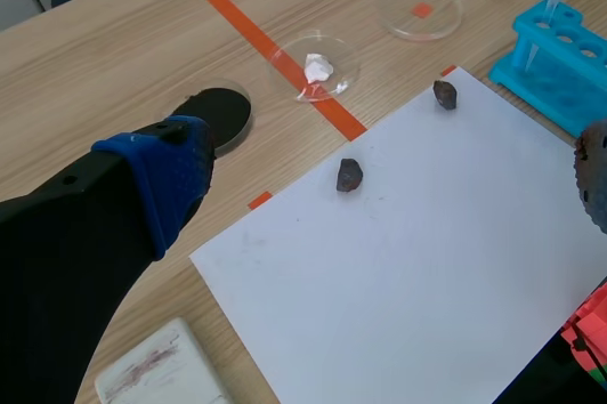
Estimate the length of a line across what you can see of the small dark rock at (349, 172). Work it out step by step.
Actual size ≈ 2.5 cm
Edge pixels: (349, 159), (349, 191)
Apparent size = 191 - 159 = 32 px
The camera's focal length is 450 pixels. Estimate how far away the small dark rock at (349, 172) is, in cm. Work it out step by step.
Distance from the camera = focal length · actual size / apparent size = 450 · 2.5 / 32 = 35.2 cm
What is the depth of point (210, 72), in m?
0.45
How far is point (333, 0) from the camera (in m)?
0.51
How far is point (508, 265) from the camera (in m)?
0.32
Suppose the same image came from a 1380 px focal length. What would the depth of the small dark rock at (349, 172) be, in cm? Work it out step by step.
Distance from the camera = focal length · actual size / apparent size = 1380 · 2.5 / 32 = 107.8 cm
